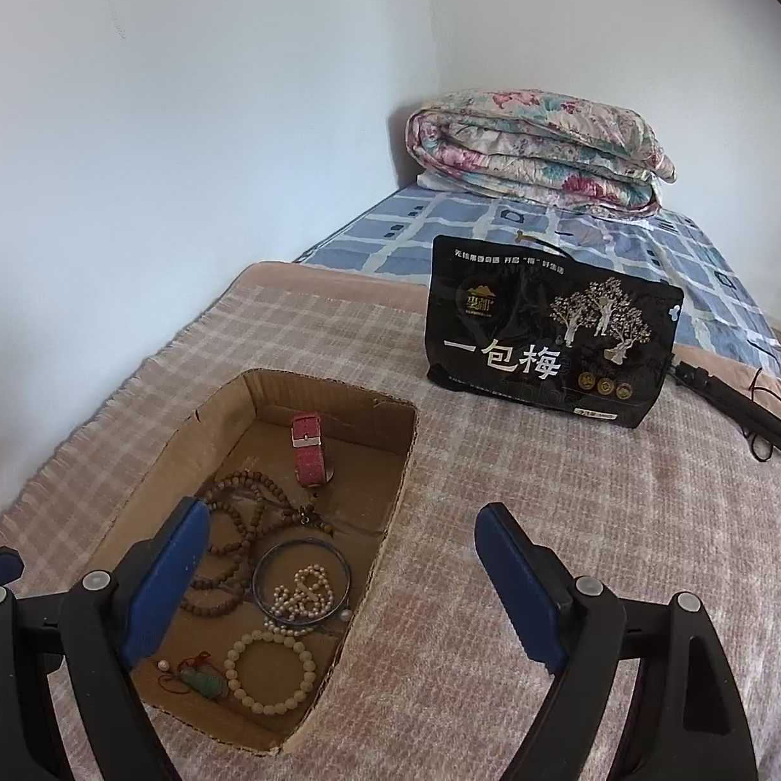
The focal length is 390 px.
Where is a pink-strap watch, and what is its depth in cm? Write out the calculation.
Position in the image: (309, 457)
Edge pixels: (302, 412), (314, 487)
Size in pixels = sqrt((314 - 302)^2 + (487 - 412)^2) = 76 px
Physical size: about 5.5 cm
Depth = focal length * physical size / size in pixels = 390 * 5.5 / 76 = 28.2 cm
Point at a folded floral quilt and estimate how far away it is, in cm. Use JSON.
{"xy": [540, 148], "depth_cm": 76.8}
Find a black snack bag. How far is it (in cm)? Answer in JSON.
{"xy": [549, 339], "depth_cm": 31.2}
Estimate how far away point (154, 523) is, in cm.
26.7
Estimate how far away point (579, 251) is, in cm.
64.8
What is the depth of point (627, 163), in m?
0.66
